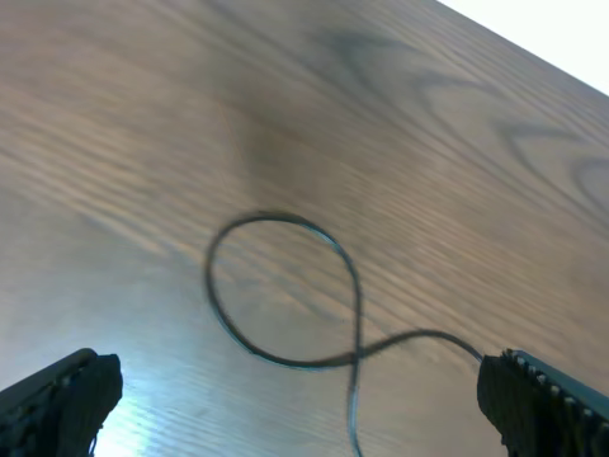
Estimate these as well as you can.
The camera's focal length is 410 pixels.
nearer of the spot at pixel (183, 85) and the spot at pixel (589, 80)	the spot at pixel (183, 85)
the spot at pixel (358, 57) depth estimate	16.1 in
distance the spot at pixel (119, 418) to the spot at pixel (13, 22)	13.5 in
